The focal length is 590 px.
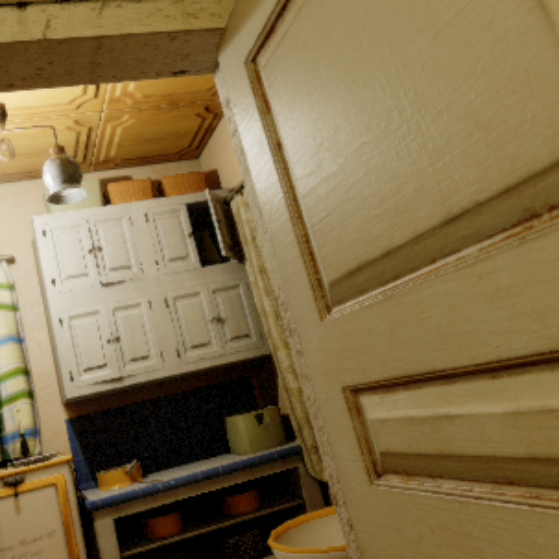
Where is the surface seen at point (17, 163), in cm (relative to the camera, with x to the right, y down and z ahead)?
(-172, -76, 360)

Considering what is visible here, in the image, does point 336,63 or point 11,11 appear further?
point 11,11

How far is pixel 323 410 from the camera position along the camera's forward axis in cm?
148

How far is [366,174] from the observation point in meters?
1.16

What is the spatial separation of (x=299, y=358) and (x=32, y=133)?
2518mm

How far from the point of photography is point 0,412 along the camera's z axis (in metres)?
3.37

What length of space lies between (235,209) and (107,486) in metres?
1.81

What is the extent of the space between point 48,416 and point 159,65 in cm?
267

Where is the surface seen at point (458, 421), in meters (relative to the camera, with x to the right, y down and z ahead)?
(0.28, 0.23, 1.07)

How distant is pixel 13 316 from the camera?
354cm

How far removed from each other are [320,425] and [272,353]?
2037mm

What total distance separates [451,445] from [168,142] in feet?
11.0

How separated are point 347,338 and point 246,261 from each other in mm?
2398

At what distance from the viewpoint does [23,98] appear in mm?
2930

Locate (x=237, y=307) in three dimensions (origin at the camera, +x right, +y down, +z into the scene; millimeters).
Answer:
(-287, 170, 3728)

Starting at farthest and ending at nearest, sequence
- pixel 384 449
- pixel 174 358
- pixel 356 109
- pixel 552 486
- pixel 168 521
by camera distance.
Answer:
pixel 174 358 > pixel 168 521 > pixel 384 449 > pixel 356 109 > pixel 552 486

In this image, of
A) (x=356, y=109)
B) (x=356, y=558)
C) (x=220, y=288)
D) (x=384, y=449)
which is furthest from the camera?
(x=220, y=288)

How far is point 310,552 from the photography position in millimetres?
2281

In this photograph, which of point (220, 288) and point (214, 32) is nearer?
point (214, 32)

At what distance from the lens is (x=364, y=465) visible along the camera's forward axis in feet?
4.48

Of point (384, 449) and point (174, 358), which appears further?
point (174, 358)

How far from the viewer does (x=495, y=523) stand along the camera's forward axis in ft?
3.41

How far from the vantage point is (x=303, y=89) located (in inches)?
51.0
